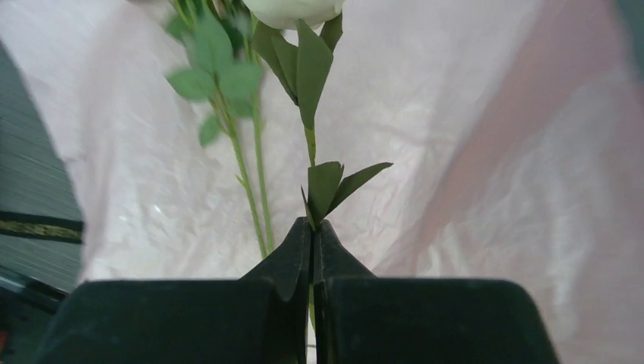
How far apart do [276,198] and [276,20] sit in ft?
0.767

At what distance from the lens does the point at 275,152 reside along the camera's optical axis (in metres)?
0.332

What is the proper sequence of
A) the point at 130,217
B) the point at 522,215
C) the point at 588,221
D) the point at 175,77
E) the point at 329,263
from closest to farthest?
the point at 329,263, the point at 588,221, the point at 522,215, the point at 175,77, the point at 130,217

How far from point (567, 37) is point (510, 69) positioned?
9.6 centimetres

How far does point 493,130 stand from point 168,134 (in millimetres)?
322

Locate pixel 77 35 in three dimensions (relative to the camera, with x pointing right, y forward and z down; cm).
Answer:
(-24.0, 32.5, -15.1)

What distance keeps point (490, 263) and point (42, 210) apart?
43.1 cm

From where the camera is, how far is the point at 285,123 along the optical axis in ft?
1.085

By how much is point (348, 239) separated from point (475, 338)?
31.6cm

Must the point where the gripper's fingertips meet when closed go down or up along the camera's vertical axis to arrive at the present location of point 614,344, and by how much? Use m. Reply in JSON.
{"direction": "down", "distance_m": 0.068}

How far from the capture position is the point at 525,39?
32.6 centimetres

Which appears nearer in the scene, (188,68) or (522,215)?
(522,215)

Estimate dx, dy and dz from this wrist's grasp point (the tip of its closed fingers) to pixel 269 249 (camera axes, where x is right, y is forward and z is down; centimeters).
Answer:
(-4.7, 18.5, 4.6)

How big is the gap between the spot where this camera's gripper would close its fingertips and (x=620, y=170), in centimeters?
16.6

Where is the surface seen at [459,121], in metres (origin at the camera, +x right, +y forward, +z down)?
(0.143, 0.332, -0.066)

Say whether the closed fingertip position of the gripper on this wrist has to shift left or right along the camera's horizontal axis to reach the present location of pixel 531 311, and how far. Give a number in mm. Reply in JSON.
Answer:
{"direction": "right", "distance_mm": 25}

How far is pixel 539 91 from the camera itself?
0.235 m

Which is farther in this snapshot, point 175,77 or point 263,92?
point 263,92

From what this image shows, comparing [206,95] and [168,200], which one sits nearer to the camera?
[206,95]

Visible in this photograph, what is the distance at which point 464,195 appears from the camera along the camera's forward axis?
26.5 cm

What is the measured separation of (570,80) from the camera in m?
0.207

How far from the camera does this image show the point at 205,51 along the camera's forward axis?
0.968 feet

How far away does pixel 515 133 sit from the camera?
23.5cm

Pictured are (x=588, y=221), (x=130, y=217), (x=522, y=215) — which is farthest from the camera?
(x=130, y=217)

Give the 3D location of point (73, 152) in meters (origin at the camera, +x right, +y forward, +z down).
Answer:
(-0.252, 0.334, -0.034)

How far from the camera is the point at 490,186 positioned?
0.242 meters

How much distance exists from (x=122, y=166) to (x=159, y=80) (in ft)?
0.310
